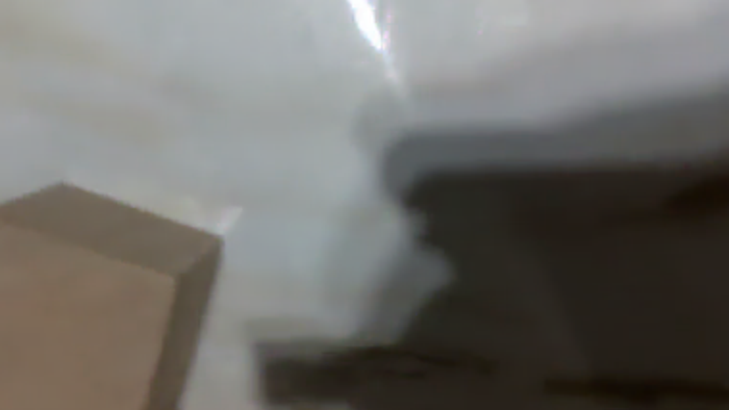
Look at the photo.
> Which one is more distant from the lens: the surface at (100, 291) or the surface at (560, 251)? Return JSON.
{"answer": "surface at (560, 251)"}
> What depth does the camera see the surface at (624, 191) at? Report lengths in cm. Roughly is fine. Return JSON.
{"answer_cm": 29}
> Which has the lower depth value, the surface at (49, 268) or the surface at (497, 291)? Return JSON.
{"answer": "surface at (49, 268)"}
